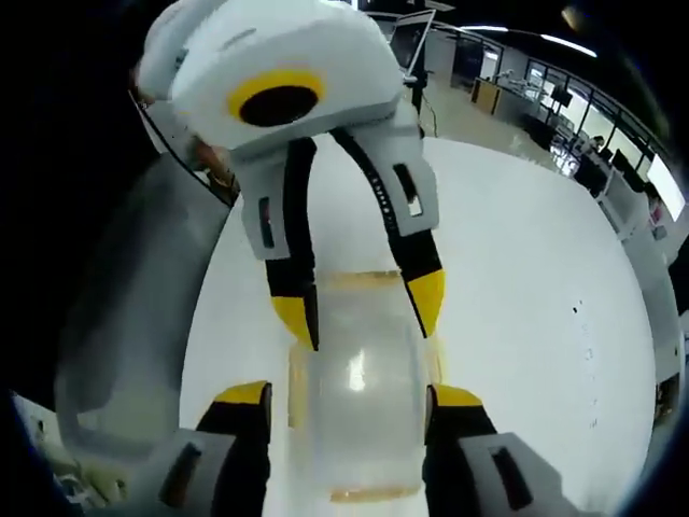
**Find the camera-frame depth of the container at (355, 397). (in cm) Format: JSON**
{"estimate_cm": 20.5}

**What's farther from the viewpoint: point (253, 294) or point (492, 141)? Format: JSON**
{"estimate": "point (492, 141)"}

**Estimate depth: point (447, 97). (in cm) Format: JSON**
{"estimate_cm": 324.4}

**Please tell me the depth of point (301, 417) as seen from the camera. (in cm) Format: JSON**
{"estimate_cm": 19.4}

